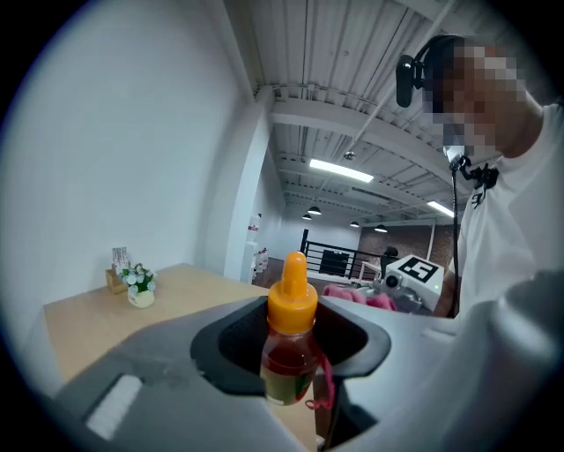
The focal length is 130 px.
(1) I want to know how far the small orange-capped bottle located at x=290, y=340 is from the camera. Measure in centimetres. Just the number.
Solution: 8
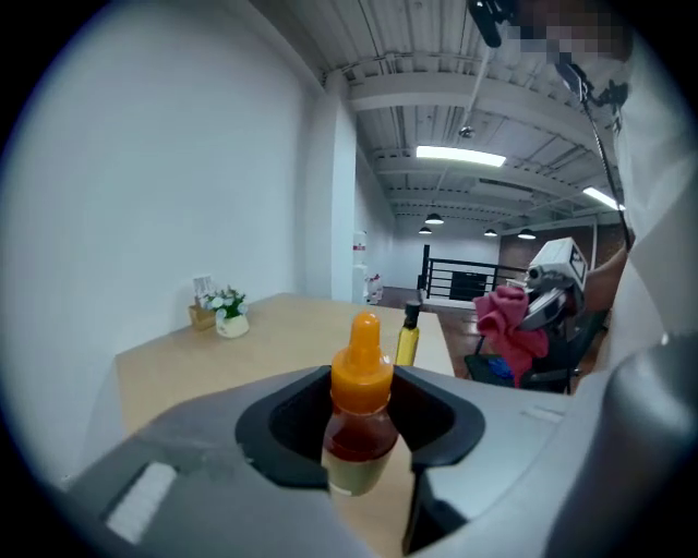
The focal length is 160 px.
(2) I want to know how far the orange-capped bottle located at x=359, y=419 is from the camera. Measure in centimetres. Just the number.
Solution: 8
